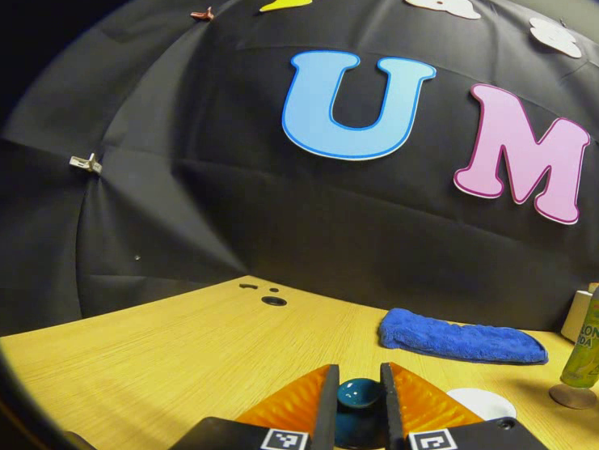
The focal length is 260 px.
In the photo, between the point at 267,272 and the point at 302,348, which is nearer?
the point at 302,348

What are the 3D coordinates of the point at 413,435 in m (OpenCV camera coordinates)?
(0.031, 0.077, 0.050)

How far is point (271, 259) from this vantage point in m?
0.621

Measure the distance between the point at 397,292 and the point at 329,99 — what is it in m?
0.519

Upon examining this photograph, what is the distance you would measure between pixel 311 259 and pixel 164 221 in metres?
0.388

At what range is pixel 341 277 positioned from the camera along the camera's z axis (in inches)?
22.40

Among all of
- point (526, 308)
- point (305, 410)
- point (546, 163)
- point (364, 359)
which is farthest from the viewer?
point (526, 308)

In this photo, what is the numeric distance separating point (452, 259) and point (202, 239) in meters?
0.602

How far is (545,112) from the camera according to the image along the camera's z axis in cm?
34.9

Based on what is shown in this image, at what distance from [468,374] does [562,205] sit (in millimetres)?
492

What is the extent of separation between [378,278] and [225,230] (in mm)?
395

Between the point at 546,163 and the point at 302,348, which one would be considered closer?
the point at 302,348

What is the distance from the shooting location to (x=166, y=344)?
25.0 cm

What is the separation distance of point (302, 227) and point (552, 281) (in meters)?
0.651

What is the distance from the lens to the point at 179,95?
1.847ft

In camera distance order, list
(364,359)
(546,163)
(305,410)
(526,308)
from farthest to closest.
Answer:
(526,308) > (546,163) > (364,359) > (305,410)

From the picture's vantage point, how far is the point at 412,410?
70mm

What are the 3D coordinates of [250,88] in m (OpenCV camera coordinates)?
(-0.144, -0.382, 0.551)

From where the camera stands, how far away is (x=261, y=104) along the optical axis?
21.58 inches

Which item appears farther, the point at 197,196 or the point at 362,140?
the point at 197,196

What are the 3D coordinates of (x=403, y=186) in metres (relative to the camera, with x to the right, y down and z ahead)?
(0.212, -0.094, 0.493)

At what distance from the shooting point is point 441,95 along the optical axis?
17.53 inches

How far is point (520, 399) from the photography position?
15.4 cm
